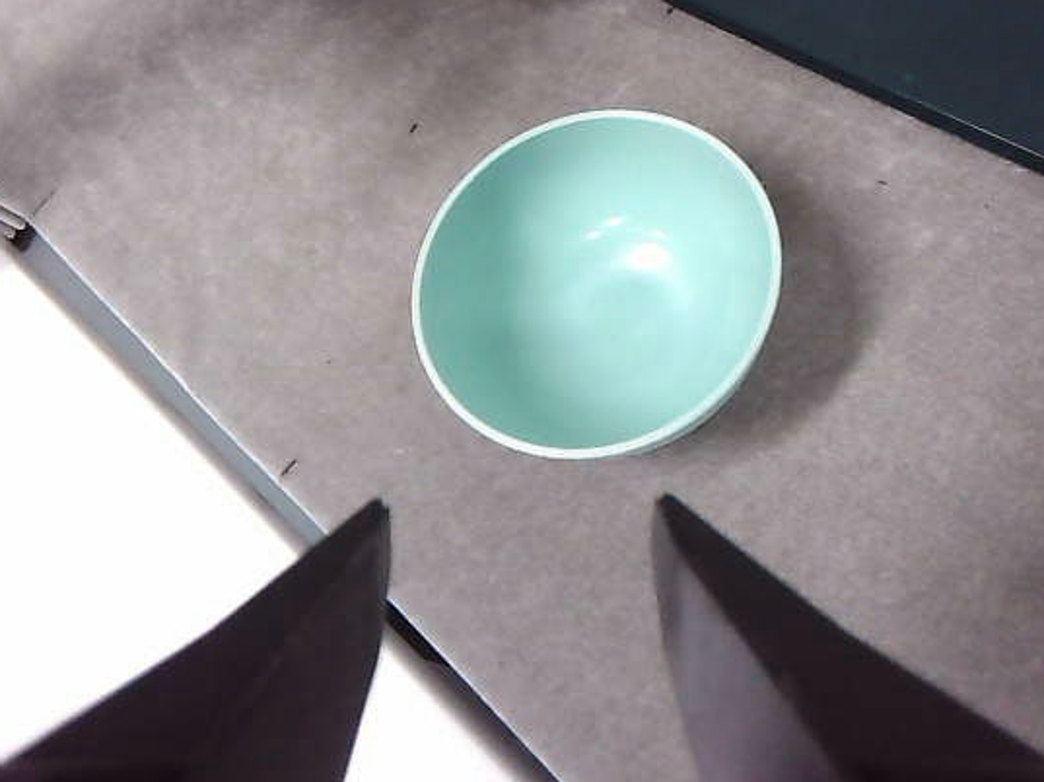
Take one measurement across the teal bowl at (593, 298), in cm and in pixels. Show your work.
Physical size ≈ 12.3 cm
Edges: (415, 284), (778, 284)
Size in the image = 778 - 415 = 363 px
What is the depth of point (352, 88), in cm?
41.4
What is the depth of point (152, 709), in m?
0.07
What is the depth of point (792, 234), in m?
0.32
